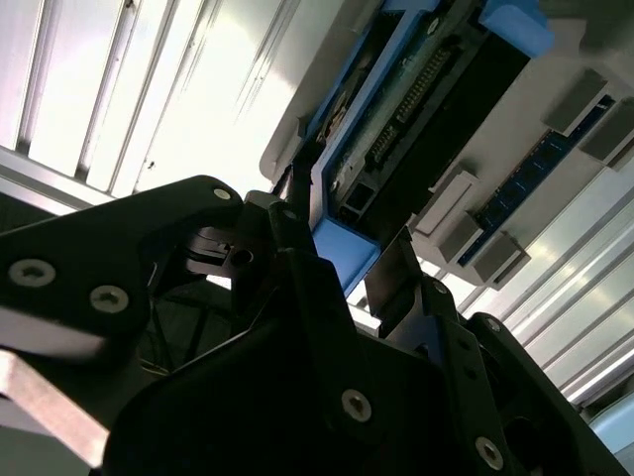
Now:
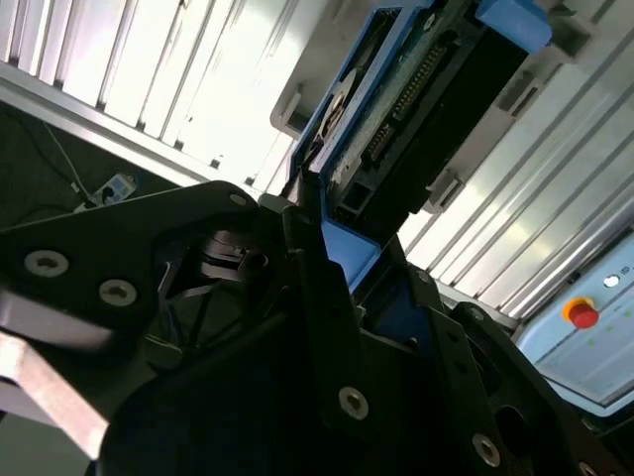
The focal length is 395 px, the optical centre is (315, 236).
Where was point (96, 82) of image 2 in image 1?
[13, 116]
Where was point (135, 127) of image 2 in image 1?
[73, 177]
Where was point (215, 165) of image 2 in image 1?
hidden
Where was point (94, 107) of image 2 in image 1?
[14, 151]
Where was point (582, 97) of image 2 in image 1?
out of view
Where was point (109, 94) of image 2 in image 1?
[33, 133]
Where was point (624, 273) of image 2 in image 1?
out of view
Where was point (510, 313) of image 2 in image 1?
[567, 397]
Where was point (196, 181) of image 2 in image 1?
hidden
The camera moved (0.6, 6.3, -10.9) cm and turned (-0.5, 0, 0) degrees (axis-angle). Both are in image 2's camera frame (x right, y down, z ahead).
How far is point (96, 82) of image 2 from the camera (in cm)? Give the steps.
Same point in image 1: (13, 116)
Lens distortion: small
Without the rotation = (13, 116) rotated by (0.5, 0, 0) degrees = (12, 112)
Shift in x = 12 - 96 = -84 px
Pixels from centre = 12 - 315 = -303 px
Depth = (focal length * move right - pixels from centre * move ahead) / shift = (395 * 0.6 - (-303) * (-10.9)) / (-84) = (237 - 3302.7) / (-84) = -3065.7 / (-84) = 36.5 cm
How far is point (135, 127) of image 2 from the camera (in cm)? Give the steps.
Same point in image 1: (73, 177)
Lens distortion: small
Without the rotation = (73, 177) rotated by (0.5, 0, 0) degrees = (73, 173)
Shift in x = 73 - 135 = -62 px
Pixels from centre = 73 - 315 = -242 px
Depth = (focal length * move right - pixels from centre * move ahead) / shift = (395 * 0.6 - (-242) * (-10.9)) / (-62) = (237 - 2637.8) / (-62) = -2400.8 / (-62) = 38.7 cm
